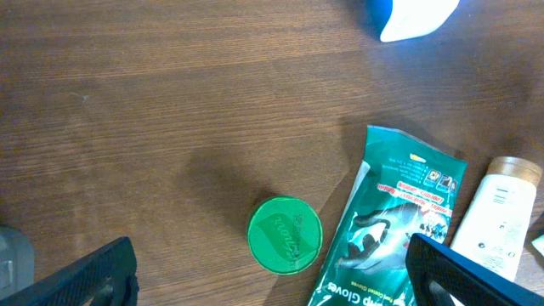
Query: depth from camera for the point at <192, 267>
In centimeters, please.
Result: 30.3 cm
Query: I'm wondering how far the point at <62, 184> is from the point at <24, 244>. In centimeters, please.
Result: 6.7 cm
Query: Ranking the point at <366, 43> and the point at <62, 184> by distance from the camera, which comes out farther?
Result: the point at <366, 43>
Query: What's the z-distance of the point at <73, 110> from the camera? In centimeters, please.
Result: 31.9 cm
Query: the point at <421, 138> vs the point at <24, 244>, which is further away
Result: the point at <421, 138>
Query: What's the distance to the point at <450, 191> from the camera position? In centimeters, please.
Result: 32.1 cm
